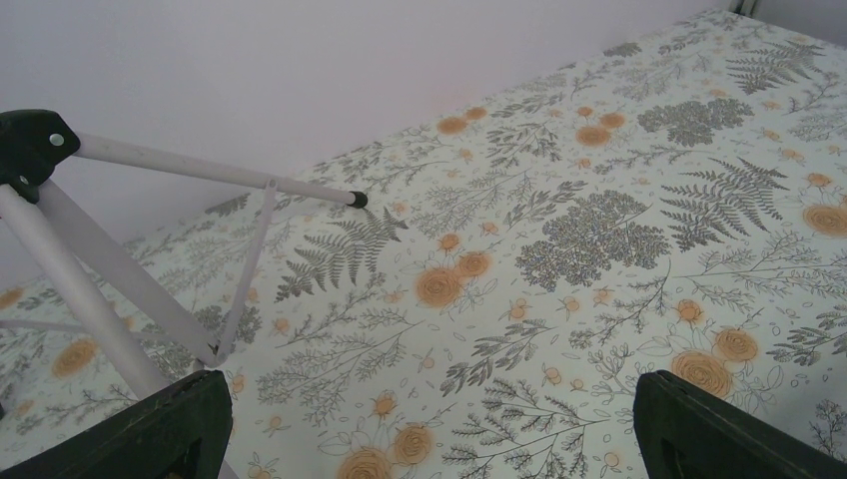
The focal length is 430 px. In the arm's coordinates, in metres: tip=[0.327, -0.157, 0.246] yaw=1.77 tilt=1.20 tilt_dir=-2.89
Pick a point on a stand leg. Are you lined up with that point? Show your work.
Stand leg: at (27, 224)
Where the gripper would land if lowered straight down: below the image
Error right in the image: about -0.179 m
Error up in the image: about 0.092 m
Image right, in the arm's axes = (cos(yaw), sin(yaw)) = (cos(1.77), sin(1.77)) = (-0.198, 0.980)
Image up, in the arm's axes = (-sin(yaw), cos(yaw)) = (-0.980, -0.198)
Move = error right * image right + error up * image up = -0.179 * (-0.198, 0.980) + 0.092 * (-0.980, -0.198) = (-0.055, -0.194) m
Goal = tip + move = (0.327, -0.157) + (-0.055, -0.194) = (0.272, -0.351) m
Distance to move = sqrt((-0.055)^2 + (-0.194)^2) = 0.202 m
Lined up (within 0.02 m)? 0.202 >= 0.02, so no
